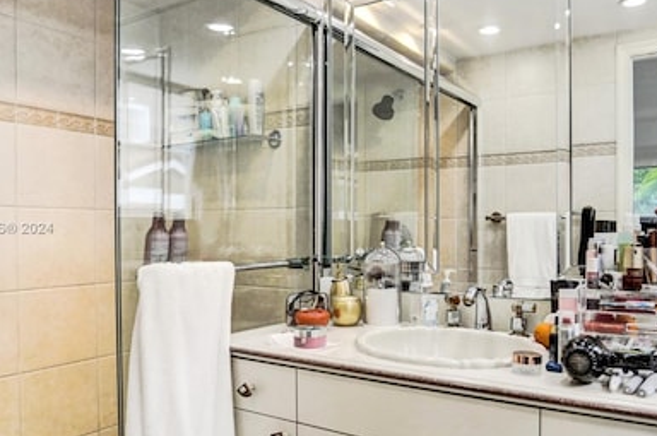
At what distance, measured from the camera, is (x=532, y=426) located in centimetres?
111

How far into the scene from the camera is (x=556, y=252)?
5.38 feet

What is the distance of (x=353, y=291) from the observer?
2.07 m

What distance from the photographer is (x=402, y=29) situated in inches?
78.3

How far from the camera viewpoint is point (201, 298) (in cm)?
159

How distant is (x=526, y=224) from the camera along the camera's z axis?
1707 mm

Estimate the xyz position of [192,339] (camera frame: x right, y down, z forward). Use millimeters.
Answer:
(-368, 336, 1556)

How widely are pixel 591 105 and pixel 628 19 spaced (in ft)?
0.84

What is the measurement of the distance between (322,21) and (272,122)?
17.5 inches

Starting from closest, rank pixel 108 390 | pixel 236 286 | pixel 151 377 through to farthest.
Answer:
pixel 151 377 → pixel 236 286 → pixel 108 390

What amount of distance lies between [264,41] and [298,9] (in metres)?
0.18

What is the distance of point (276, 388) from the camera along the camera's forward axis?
1.55 meters

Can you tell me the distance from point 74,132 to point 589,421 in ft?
6.96

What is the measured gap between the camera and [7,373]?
6.88 ft

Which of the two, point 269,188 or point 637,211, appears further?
point 269,188

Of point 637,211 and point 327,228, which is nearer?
point 637,211

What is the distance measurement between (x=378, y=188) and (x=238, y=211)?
0.52 m

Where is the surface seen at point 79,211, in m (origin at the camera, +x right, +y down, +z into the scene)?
(-0.99, -0.03, 2.33)

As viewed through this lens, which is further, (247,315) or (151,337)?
(247,315)

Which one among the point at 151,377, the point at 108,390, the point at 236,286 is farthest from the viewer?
the point at 108,390

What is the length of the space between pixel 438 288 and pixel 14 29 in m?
1.79

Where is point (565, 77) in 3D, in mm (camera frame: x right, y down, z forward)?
(727, -429, 1632)

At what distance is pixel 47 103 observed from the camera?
223 cm
